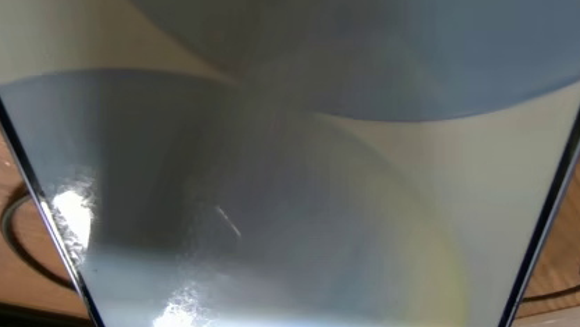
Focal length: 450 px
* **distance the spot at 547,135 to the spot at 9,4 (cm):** 6.9
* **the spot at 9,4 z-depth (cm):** 5.5
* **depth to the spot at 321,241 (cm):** 7.1
